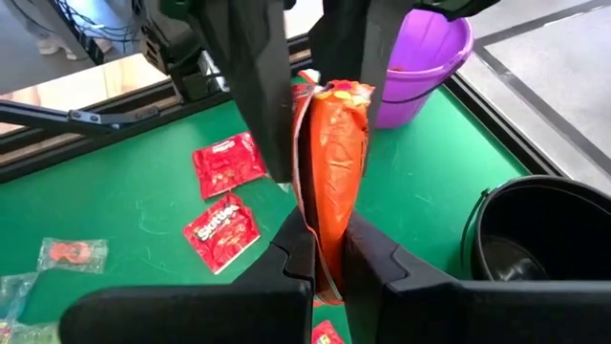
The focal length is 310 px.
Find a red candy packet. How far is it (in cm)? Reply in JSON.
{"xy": [221, 233], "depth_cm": 37.1}
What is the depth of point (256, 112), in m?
0.096
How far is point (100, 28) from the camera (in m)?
1.504
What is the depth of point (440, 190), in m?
0.401
